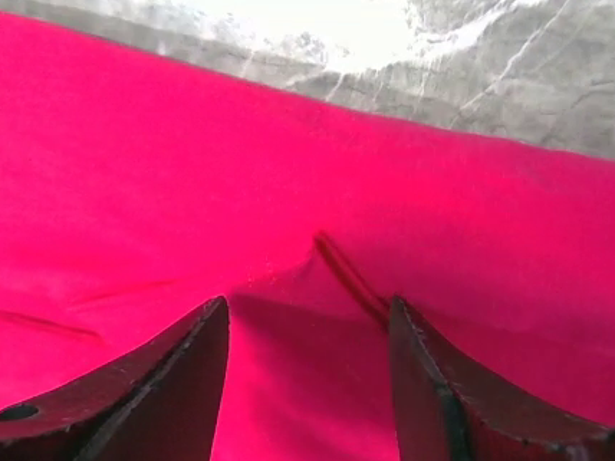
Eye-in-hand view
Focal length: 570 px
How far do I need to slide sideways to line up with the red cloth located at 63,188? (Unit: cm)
left: 7.7 cm
